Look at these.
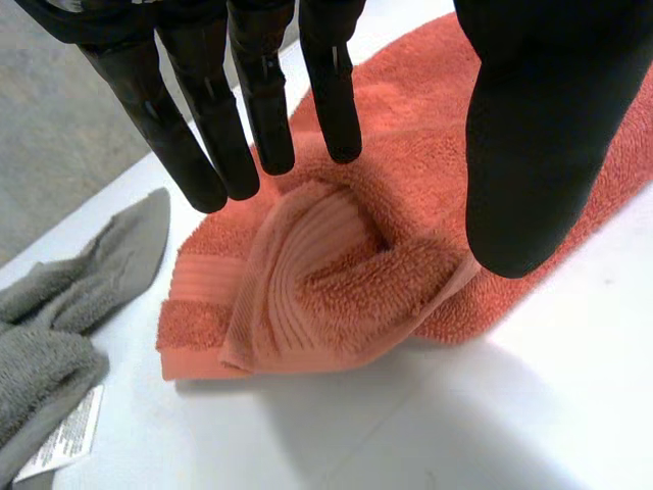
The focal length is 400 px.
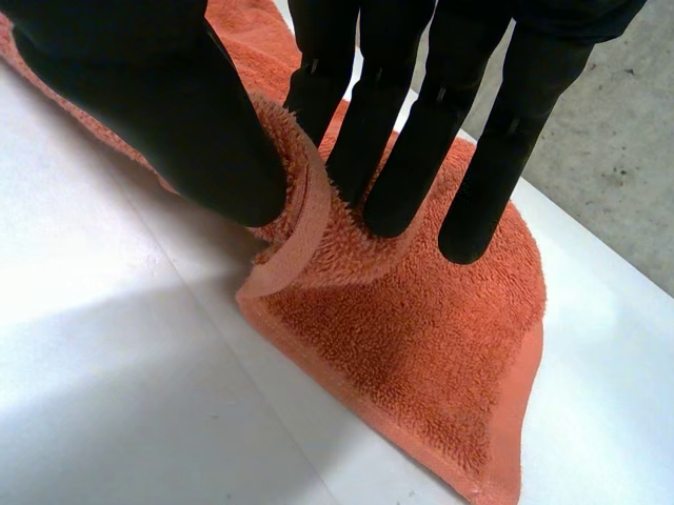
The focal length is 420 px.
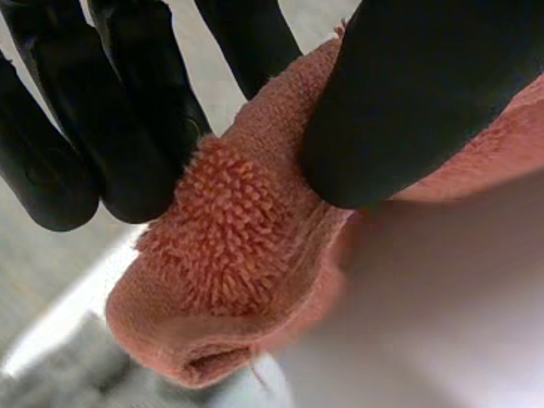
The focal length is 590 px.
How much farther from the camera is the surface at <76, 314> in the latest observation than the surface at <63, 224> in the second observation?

389 mm.

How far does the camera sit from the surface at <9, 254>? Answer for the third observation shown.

576 mm.

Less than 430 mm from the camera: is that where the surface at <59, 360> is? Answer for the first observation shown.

Yes.

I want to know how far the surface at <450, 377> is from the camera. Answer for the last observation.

237 mm.

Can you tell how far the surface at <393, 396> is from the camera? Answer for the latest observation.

247 mm.

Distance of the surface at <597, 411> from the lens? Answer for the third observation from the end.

136 mm.

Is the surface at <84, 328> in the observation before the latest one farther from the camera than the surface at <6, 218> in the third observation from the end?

No.

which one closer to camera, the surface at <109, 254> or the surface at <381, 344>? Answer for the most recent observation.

The surface at <381, 344>.

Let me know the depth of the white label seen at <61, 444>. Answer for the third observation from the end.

226 mm.

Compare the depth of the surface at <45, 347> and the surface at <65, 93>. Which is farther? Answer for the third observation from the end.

The surface at <65, 93>.

